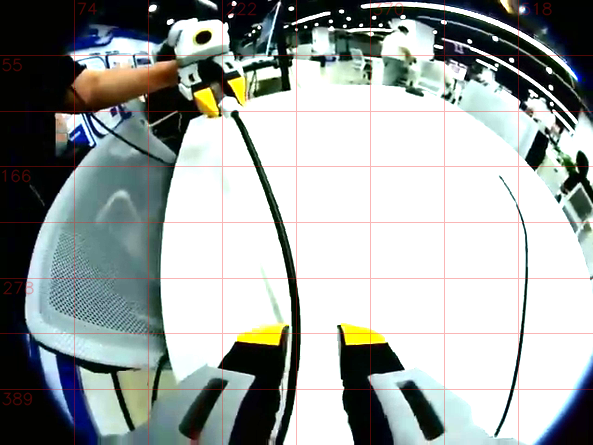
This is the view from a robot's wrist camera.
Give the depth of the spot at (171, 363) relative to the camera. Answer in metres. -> 0.123 metres
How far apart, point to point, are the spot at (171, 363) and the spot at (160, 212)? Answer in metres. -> 0.237 metres
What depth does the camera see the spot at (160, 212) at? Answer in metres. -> 0.263 metres
